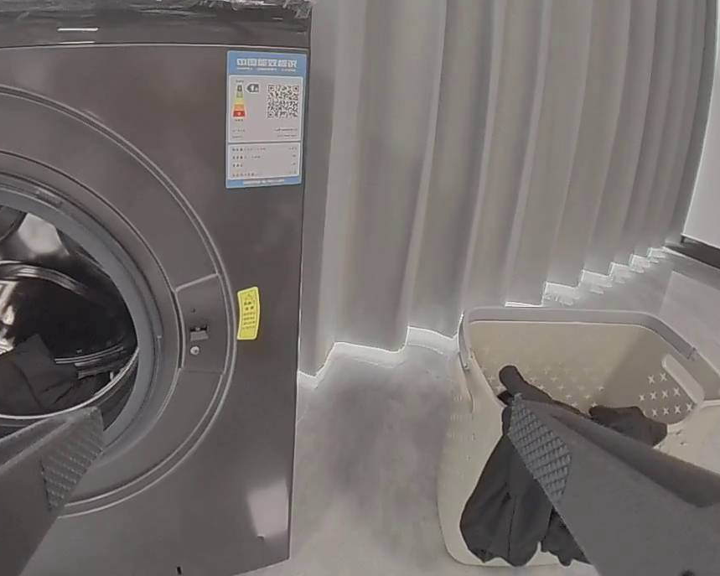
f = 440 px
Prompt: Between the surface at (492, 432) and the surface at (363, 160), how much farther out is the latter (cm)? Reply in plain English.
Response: The distance from the camera to the surface at (363, 160) exceeds that to the surface at (492, 432) by 41.8 cm.

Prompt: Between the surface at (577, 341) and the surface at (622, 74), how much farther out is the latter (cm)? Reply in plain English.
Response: The distance from the camera to the surface at (622, 74) exceeds that to the surface at (577, 341) by 45.8 cm.

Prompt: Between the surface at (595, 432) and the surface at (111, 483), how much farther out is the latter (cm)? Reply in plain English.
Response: The distance from the camera to the surface at (111, 483) exceeds that to the surface at (595, 432) by 34.2 cm.

